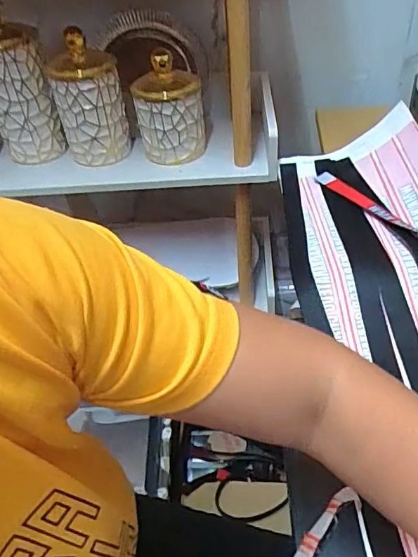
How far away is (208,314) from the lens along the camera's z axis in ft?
0.95

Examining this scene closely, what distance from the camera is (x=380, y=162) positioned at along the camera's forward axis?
0.70 metres

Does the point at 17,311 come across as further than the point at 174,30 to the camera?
No

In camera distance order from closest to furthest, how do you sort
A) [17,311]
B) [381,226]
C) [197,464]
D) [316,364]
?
[17,311]
[316,364]
[381,226]
[197,464]

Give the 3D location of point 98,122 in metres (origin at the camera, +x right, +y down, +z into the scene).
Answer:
(-0.174, -0.248, 0.799)

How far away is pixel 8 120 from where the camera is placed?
2.725ft

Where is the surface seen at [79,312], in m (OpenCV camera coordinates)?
(-0.062, 0.016, 0.243)

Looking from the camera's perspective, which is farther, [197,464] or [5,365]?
[197,464]

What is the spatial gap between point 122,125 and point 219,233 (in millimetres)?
285

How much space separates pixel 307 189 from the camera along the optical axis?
28.90 inches

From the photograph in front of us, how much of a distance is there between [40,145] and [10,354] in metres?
0.71

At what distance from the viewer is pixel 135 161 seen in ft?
2.73

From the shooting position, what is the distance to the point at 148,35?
3.127 feet

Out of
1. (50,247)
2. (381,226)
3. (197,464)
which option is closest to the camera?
(50,247)

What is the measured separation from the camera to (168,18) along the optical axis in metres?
0.92

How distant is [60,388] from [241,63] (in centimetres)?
80.2

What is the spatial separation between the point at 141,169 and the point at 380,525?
2.077 ft

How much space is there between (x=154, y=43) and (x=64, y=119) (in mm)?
280

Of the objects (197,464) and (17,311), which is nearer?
(17,311)

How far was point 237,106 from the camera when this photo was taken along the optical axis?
36.45 inches

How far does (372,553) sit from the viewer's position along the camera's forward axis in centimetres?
37.8

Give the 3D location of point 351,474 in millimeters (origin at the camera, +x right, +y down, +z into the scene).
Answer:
(90, 124, 314)

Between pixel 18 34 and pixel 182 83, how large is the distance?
267 mm
